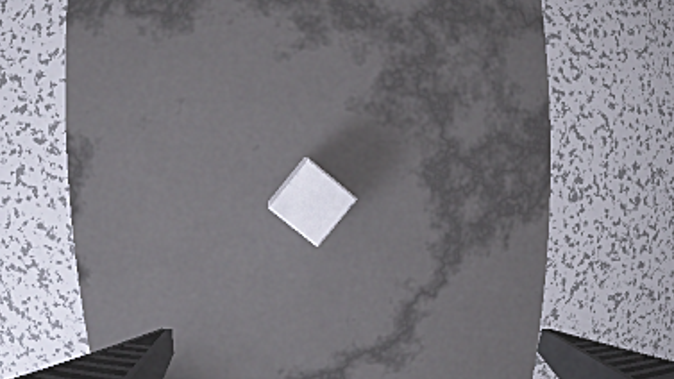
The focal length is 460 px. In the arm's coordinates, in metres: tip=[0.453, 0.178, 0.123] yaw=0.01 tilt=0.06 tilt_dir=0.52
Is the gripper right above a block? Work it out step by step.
Block: at (311, 201)
Going straight down, the gripper lands at: (316, 244)
Gap right in the picture ≈ -0.007 m
Gap up in the picture ≈ 0.028 m
Picture right, in the arm's axes = (cos(yaw), sin(yaw)) = (cos(0.01), sin(0.01)) = (1.000, 0.010)
Picture up, in the arm's axes = (-sin(yaw), cos(yaw)) = (-0.010, 1.000)
Move = gap right × picture right + gap up × picture up = -0.007 × (1.000, 0.010) + 0.028 × (-0.010, 1.000) = (-0.007, 0.028) m
Goal = tip + move = (0.453, 0.178) + (-0.007, 0.028) = (0.446, 0.206) m
Distance to move = √((-0.007)² + 0.028²) = 0.029 m
Lined up (within 0.02 m)? 0.029 ≥ 0.02, so no
